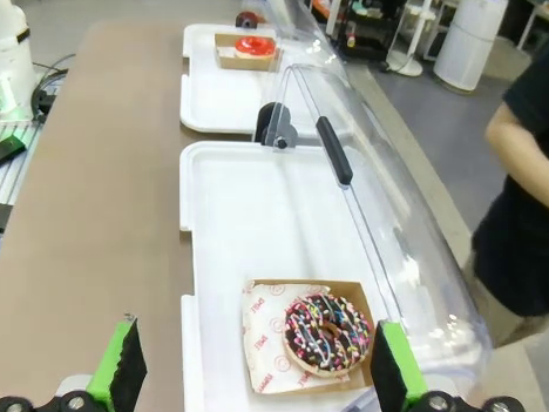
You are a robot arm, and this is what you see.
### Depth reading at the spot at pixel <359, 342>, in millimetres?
424 mm

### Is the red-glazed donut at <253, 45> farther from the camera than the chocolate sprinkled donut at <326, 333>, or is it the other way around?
the red-glazed donut

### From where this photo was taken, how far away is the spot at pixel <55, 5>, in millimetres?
3264 mm

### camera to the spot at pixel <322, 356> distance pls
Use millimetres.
406 mm

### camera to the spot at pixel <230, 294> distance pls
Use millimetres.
484 mm

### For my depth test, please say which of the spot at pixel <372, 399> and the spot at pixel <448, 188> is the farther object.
the spot at pixel <448, 188>

